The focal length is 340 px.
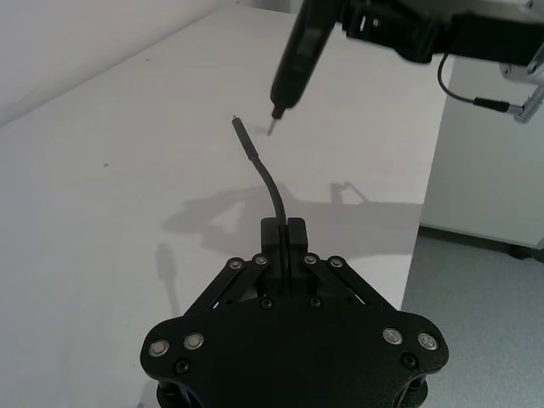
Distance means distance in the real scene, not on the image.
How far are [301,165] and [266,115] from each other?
11.9 centimetres

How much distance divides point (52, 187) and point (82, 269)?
12.5 centimetres

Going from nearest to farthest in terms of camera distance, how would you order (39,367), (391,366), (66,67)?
1. (391,366)
2. (39,367)
3. (66,67)

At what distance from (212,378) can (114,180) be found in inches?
13.28

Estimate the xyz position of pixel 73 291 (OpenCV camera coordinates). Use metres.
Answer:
(-0.172, 0.075, 0.289)

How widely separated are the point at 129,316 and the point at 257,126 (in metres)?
0.284

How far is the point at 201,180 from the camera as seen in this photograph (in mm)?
381

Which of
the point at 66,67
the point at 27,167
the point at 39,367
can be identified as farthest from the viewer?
the point at 66,67

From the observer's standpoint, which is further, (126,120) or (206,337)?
(126,120)

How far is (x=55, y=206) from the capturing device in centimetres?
34.9

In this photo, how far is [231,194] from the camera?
1.204ft

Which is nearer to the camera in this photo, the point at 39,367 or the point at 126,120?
the point at 39,367

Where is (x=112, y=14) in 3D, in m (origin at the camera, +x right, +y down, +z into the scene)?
(-0.278, -0.336, 0.581)

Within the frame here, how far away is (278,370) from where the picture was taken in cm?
9.4

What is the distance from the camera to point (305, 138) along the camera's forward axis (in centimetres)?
42.9

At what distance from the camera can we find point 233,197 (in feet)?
1.195

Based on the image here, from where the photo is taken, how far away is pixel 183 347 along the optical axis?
102 mm

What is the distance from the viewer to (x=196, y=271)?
300 mm

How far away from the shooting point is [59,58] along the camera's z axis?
0.522 m

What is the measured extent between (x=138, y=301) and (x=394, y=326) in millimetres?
235

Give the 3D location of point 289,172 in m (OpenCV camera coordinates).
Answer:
(0.021, -0.037, 0.386)

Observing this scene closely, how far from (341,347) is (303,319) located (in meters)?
0.015
